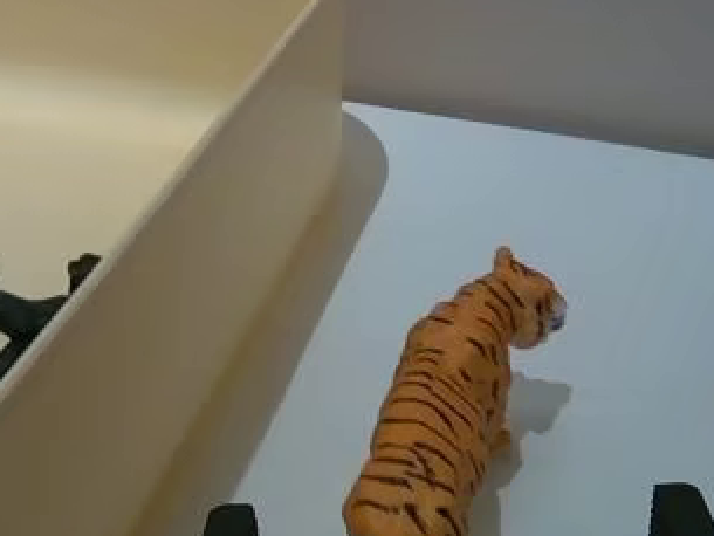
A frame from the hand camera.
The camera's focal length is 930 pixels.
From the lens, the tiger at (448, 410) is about 7 in away.
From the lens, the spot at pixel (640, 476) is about 9 in away.
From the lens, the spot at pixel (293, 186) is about 10 in away.
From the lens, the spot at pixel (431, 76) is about 14 in away.
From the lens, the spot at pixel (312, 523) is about 9 in away.
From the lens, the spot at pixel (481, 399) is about 8 in away.
